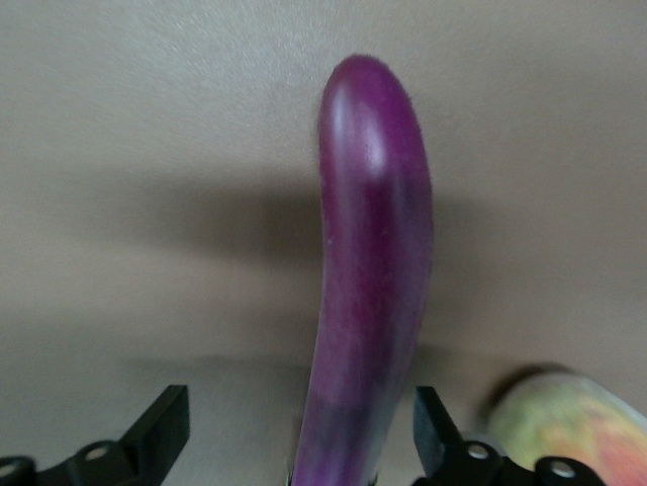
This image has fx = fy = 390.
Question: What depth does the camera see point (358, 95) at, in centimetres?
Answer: 12.4 cm

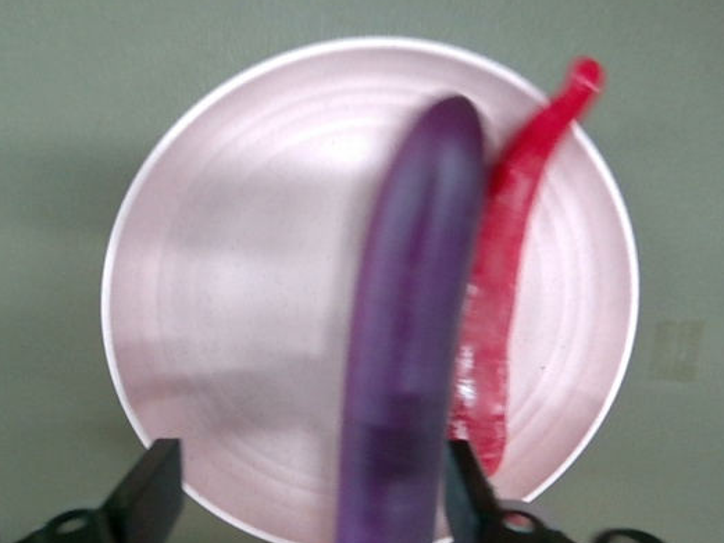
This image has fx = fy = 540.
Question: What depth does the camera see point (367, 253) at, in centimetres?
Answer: 20.0 cm

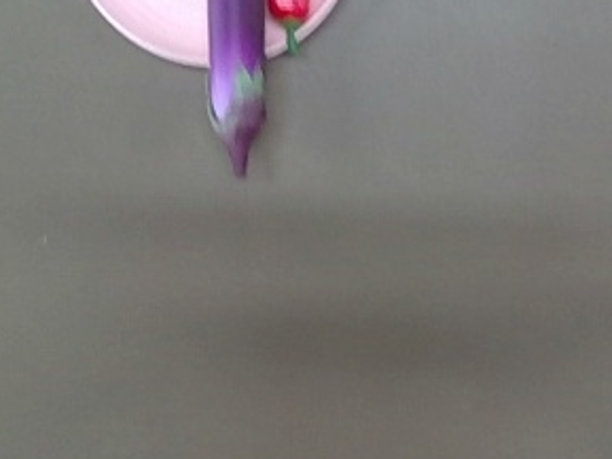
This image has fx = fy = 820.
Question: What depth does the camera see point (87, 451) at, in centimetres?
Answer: 66.1 cm

